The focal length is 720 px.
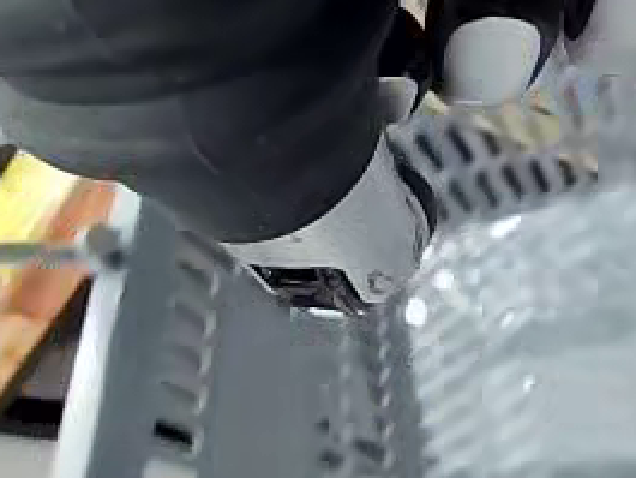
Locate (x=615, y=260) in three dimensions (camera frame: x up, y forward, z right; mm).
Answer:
(-10, 351, 146)

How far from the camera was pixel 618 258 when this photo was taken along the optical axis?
1.151ft

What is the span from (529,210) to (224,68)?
32.3 cm

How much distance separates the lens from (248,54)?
66 millimetres

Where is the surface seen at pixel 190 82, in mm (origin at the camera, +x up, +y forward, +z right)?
(15, 68, -12)

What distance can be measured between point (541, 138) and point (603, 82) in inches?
1.61

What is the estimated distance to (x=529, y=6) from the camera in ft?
0.323

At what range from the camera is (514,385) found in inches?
13.80

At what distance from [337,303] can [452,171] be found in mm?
243

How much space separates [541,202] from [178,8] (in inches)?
13.18

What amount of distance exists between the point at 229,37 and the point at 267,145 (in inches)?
0.63

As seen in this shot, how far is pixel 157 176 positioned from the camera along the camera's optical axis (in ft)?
0.261

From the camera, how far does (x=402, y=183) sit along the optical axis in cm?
11.8

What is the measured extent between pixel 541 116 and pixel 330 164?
0.274 meters

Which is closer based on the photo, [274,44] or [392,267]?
[274,44]

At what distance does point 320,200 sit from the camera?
0.095 m

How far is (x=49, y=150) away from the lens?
0.252ft

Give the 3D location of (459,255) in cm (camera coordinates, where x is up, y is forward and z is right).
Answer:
(-0.8, 38.1, 7.5)

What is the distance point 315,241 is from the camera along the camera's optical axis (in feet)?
0.347
